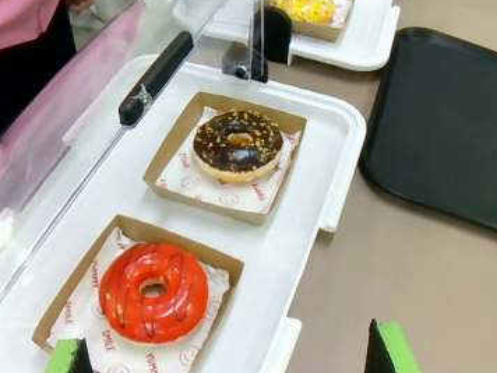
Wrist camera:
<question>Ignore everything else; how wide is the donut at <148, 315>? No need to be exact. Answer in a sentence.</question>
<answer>The physical width of the donut at <148, 315> comes out to 9 cm.</answer>
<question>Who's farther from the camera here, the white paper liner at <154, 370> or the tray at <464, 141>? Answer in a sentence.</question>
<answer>Ranking the white paper liner at <154, 370> and the tray at <464, 141> by depth, the farther comes out as the tray.</answer>
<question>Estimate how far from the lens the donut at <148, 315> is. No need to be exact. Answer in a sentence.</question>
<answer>Relative to the camera, the donut at <148, 315> sits at a depth of 40 cm.</answer>
